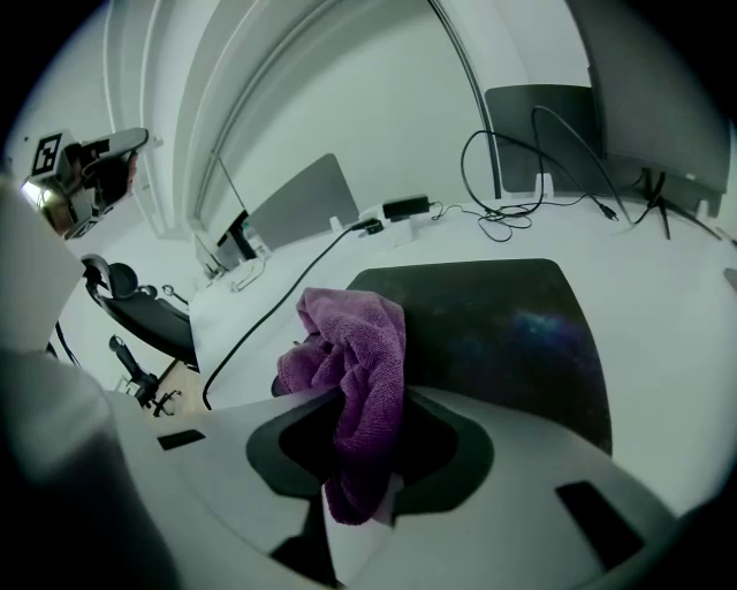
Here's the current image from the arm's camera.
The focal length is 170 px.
Which one is less deep in the scene, point (401,236) or point (484,295)?
Answer: point (484,295)
Point (323,157) or point (428,331): which one is nearer the camera?
Answer: point (428,331)
Report the depth value at point (318,242). Answer in centimeters.
Answer: 60.5cm
From where this photo was taken, how far away is point (233,254) (centimeters)?
Answer: 122.6cm
